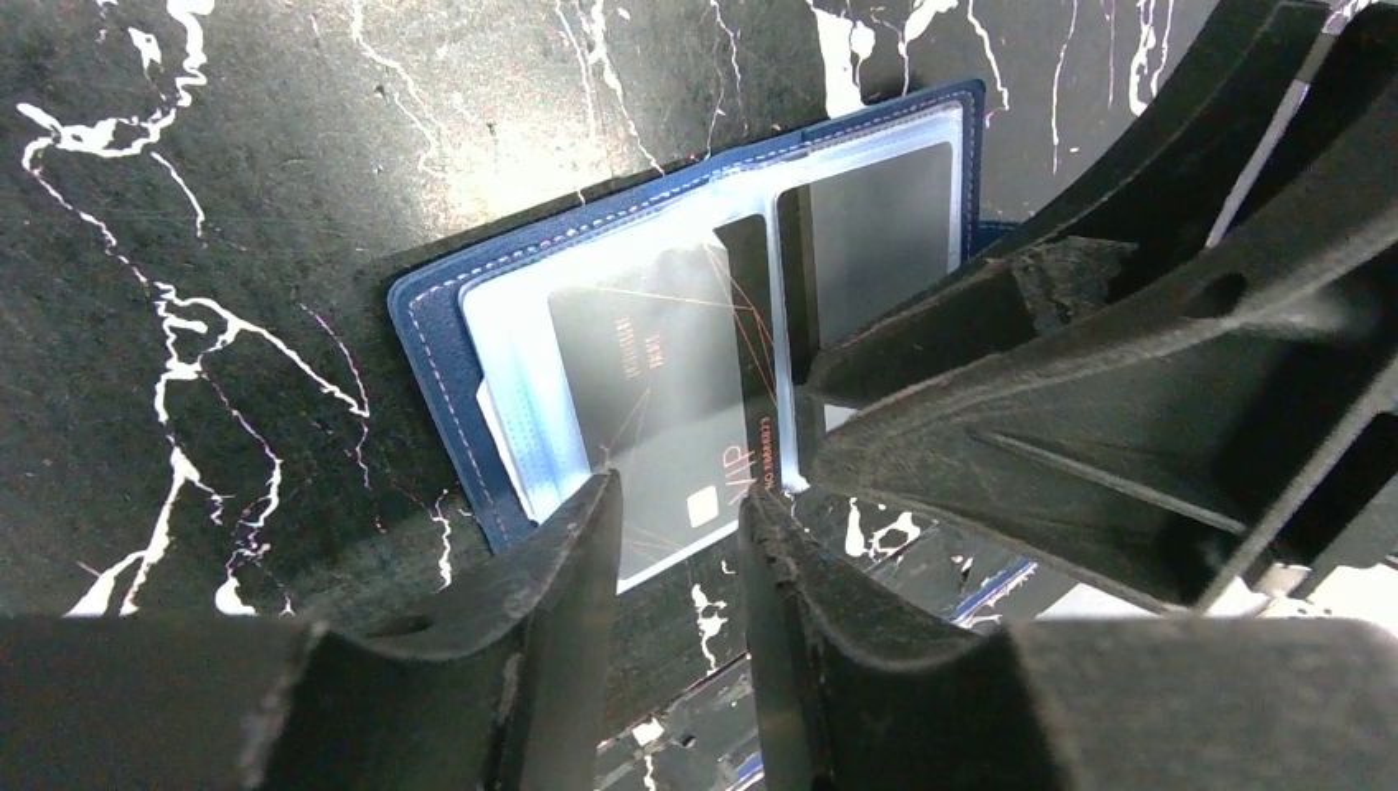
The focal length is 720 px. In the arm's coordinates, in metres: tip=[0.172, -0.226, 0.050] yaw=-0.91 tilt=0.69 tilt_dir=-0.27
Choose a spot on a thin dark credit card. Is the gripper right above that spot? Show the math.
Thin dark credit card: at (661, 330)
Spot straight below the gripper: (620, 438)
Gap right in the picture ≈ 0.011 m
Gap up in the picture ≈ 0.024 m
Picture right, in the arm's axes = (cos(yaw), sin(yaw)) = (cos(-0.91), sin(-0.91)) = (0.614, -0.790)
Picture up, in the arm's axes = (-sin(yaw), cos(yaw)) = (0.790, 0.614)
Move = gap right × picture right + gap up × picture up = 0.011 × (0.614, -0.790) + 0.024 × (0.790, 0.614) = (0.026, 0.006) m
New position = tip + move = (0.172, -0.226) + (0.026, 0.006) = (0.198, -0.220) m
Distance to move = √(0.026² + 0.006²) = 0.027 m
Lined up (within 0.02 m)? 0.027 ≥ 0.02, so no
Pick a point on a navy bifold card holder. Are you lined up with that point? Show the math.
Navy bifold card holder: at (614, 330)
Spot straight below the gripper: (620, 438)
Gap right in the picture ≈ 0.000 m
Gap up in the picture ≈ 0.026 m
Picture right, in the arm's axes = (cos(yaw), sin(yaw)) = (cos(-0.91), sin(-0.91)) = (0.614, -0.790)
Picture up, in the arm's axes = (-sin(yaw), cos(yaw)) = (0.790, 0.614)
Move = gap right × picture right + gap up × picture up = 0.000 × (0.614, -0.790) + 0.026 × (0.790, 0.614) = (0.021, 0.016) m
New position = tip + move = (0.172, -0.226) + (0.021, 0.016) = (0.193, -0.210) m
Distance to move = √(0.021² + 0.016²) = 0.026 m
Lined up (within 0.02 m)? 0.026 ≥ 0.02, so no
